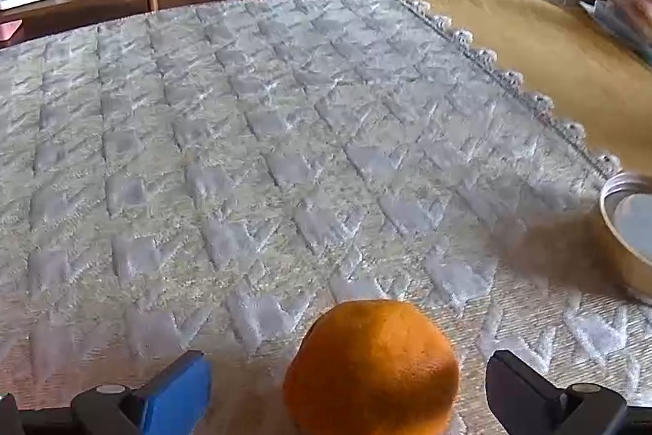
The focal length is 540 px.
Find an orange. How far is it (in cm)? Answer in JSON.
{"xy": [372, 375], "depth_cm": 14.1}
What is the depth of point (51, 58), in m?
0.35
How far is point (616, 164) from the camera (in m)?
0.31
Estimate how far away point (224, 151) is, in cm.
28.5
